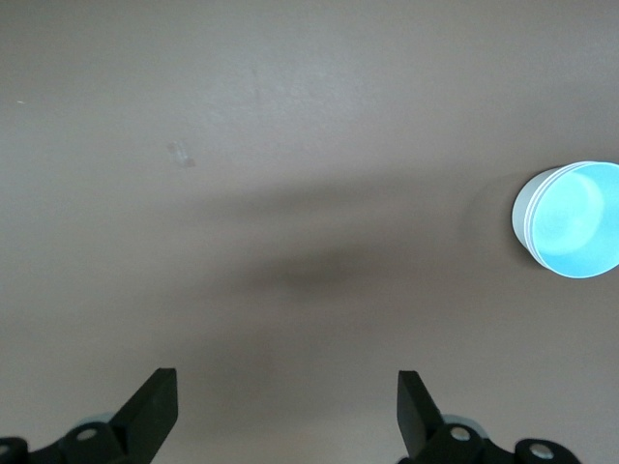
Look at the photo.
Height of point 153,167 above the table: 0.0cm.
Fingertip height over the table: 26.1cm.
